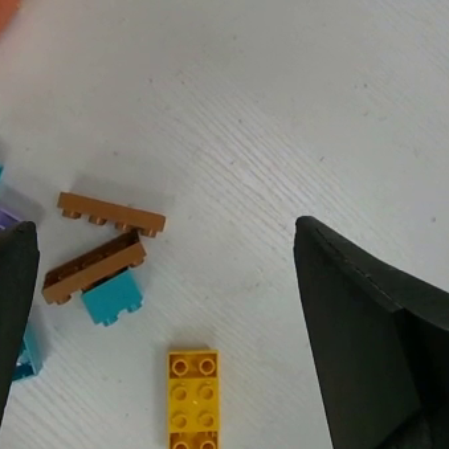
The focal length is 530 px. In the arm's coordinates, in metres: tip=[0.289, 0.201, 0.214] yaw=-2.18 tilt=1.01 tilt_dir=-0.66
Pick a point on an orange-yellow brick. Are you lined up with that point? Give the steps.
Orange-yellow brick: at (191, 370)
Going straight down, the gripper lands at: (153, 233)
Gap right in the picture ≈ 0.023 m
Gap up in the picture ≈ -0.082 m
Picture right, in the arm's axes = (cos(yaw), sin(yaw)) = (cos(-2.18), sin(-2.18)) = (-0.572, -0.820)
Picture up, in the arm's axes = (-sin(yaw), cos(yaw)) = (0.820, -0.572)
Move = gap right × picture right + gap up × picture up = 0.023 × (-0.572, -0.820) + (-0.082) × (0.820, -0.572) = (-0.080, 0.028) m
New position = tip + move = (0.289, 0.201) + (-0.080, 0.028) = (0.209, 0.229) m
Length of the move = √((-0.080)² + 0.028²) = 0.085 m
Lined up (within 0.02 m)? 0.085 ≥ 0.02, so no
